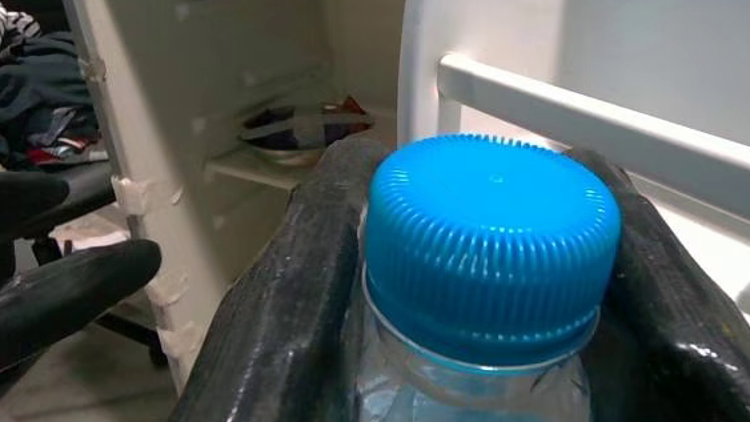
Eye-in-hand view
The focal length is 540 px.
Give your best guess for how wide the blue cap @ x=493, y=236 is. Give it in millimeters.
30 mm
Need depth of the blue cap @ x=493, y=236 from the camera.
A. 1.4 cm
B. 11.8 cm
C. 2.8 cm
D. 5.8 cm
D.
